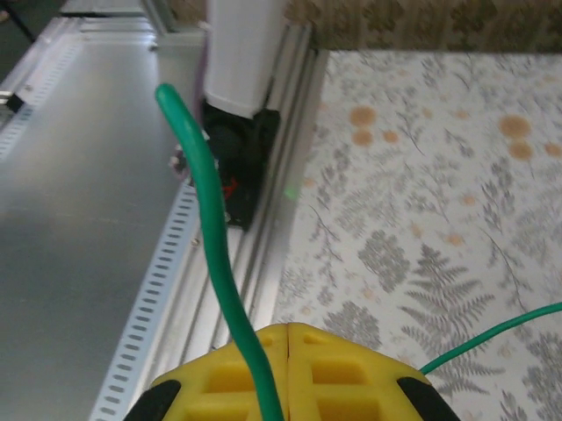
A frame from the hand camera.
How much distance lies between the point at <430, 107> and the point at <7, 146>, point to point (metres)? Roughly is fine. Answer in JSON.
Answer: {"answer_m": 0.70}
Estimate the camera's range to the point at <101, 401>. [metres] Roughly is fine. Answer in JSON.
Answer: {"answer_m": 0.37}
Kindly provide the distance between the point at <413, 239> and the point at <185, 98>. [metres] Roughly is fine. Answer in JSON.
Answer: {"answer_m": 0.43}
